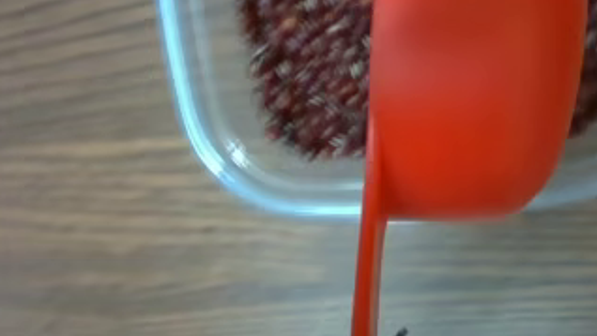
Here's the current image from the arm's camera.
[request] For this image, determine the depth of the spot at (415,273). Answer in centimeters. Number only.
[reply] 27.1
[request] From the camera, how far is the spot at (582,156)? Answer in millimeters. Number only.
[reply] 185
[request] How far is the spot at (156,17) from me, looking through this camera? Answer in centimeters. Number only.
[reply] 28.0
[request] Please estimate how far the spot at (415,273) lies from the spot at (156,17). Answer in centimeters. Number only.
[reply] 16.2
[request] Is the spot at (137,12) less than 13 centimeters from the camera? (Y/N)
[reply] N
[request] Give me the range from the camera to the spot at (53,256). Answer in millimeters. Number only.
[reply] 330
